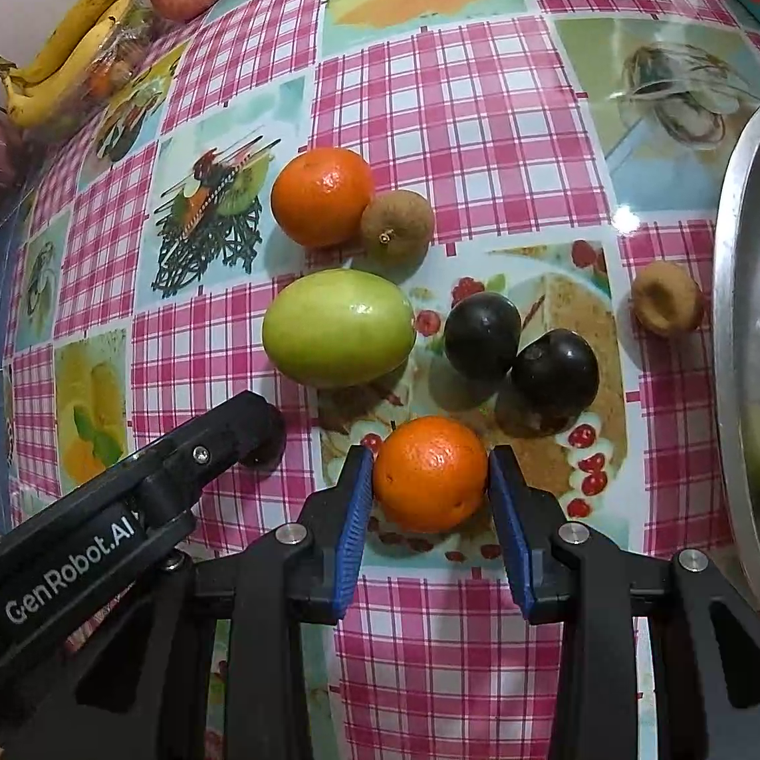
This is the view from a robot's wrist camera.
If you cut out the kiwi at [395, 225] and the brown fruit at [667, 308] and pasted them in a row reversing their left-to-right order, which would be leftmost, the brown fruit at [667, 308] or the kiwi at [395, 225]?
the brown fruit
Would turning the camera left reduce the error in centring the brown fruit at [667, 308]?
no
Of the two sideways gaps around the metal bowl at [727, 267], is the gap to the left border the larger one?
yes
